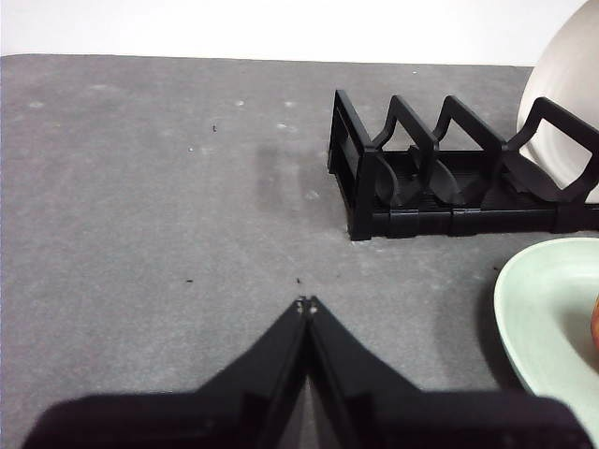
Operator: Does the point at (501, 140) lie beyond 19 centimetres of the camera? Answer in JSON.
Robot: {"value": true}
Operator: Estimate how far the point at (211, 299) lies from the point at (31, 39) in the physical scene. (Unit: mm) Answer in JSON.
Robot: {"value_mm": 624}
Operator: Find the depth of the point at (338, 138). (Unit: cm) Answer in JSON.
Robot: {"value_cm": 39.0}
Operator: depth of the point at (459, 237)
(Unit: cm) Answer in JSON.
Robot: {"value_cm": 34.6}
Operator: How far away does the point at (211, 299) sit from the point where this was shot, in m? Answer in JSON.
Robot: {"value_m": 0.276}
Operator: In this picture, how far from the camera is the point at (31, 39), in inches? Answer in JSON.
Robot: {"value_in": 25.9}
